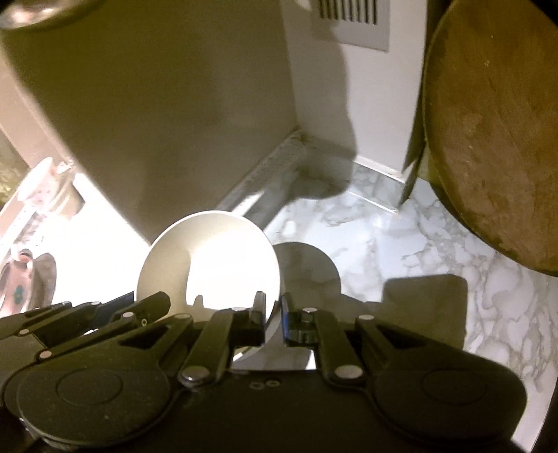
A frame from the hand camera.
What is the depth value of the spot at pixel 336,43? 19.9 cm
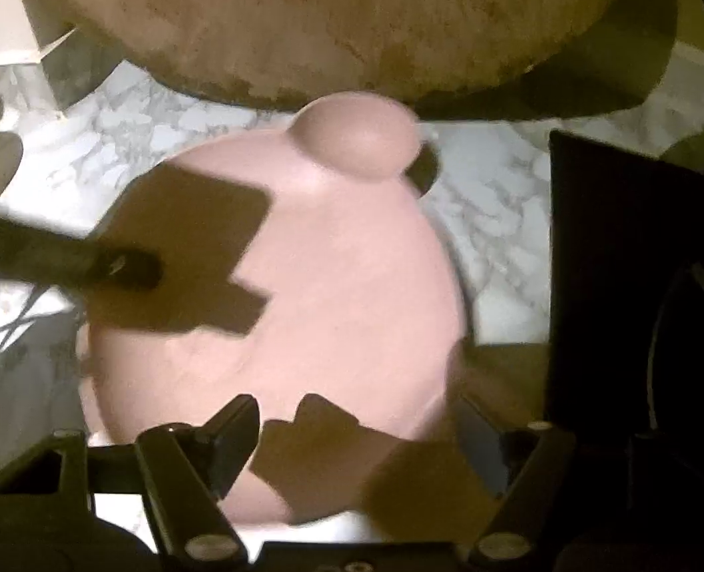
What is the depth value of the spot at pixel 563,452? 8.0 cm
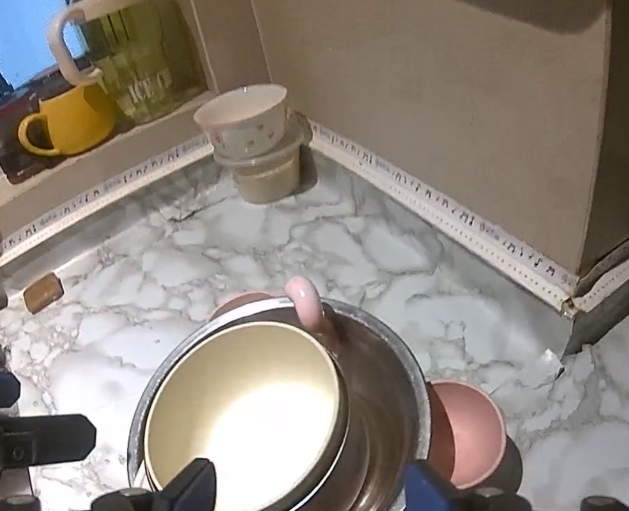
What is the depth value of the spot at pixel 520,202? 37.4 cm
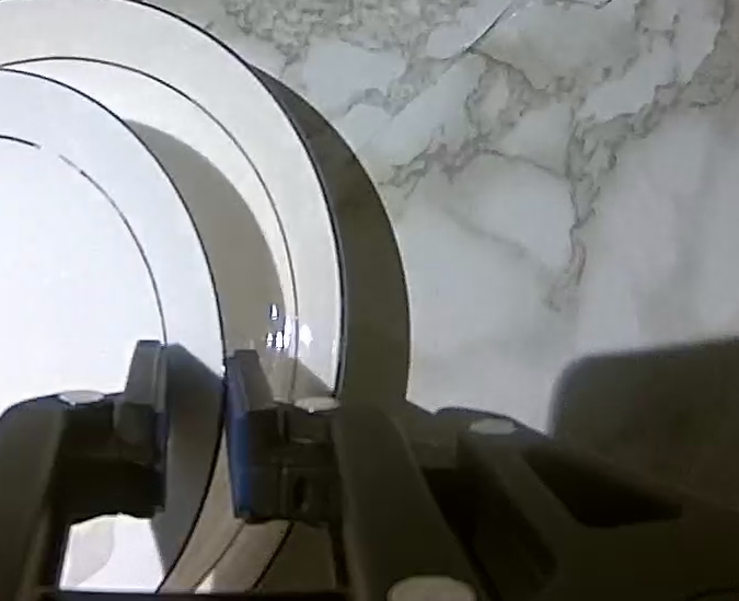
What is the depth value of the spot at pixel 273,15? 24.1 cm
